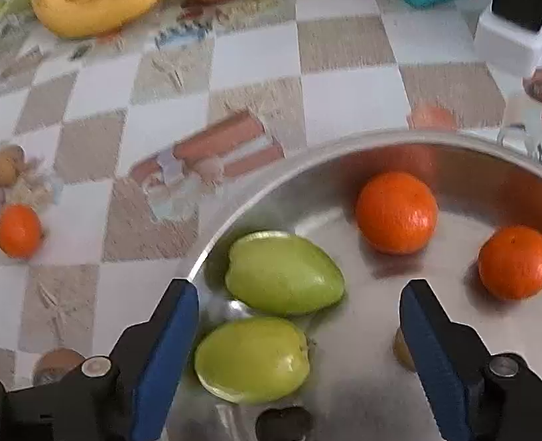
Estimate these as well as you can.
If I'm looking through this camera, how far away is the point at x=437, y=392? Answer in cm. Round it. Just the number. 8
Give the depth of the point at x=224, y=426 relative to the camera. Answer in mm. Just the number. 178
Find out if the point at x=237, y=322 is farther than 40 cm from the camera No.
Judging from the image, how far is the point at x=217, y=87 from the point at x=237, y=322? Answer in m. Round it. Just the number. 0.17
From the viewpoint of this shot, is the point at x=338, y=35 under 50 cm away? Yes.
